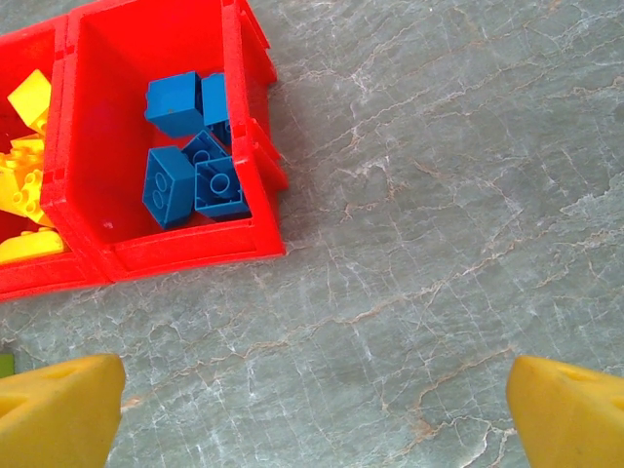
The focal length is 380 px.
Q1. Does a band rising from the image's bottom edge touch the blue lego at pixel (174, 97) before it touches the blue brick at pixel (219, 199)?
A1. no

Q2. If only the right half of the picture were blacked out, would the blue lego at pixel (174, 97) be mostly blacked out too?
A2. no

